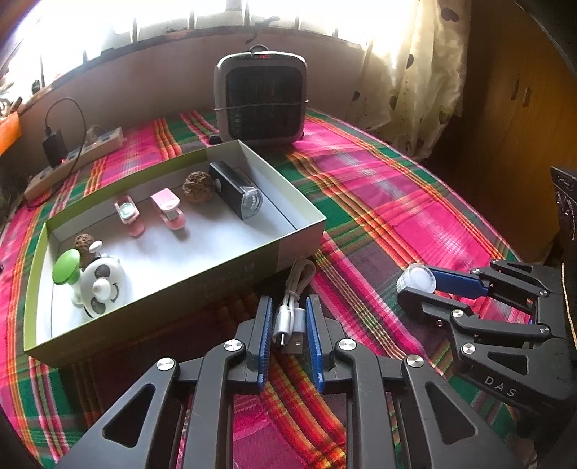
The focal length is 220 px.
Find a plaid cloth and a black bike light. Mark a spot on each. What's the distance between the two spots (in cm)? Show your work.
Plaid cloth: at (379, 202), depth ≈ 22.4 cm
Black bike light: at (236, 189), depth ≈ 17.0 cm
Gap in the image plane ≈ 13.9 cm
Depth gap = 22.4 - 17.0 = 5.4 cm
Total distance = √(gap in the image plane² + depth gap²) = √(13.9² + 5.4²) = 14.9 cm
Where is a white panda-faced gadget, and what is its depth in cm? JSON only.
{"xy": [103, 285], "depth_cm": 10.6}
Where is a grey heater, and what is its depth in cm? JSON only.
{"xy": [261, 99], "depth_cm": 22.4}
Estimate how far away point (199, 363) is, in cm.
7.0
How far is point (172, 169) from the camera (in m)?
0.195
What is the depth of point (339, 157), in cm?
28.1
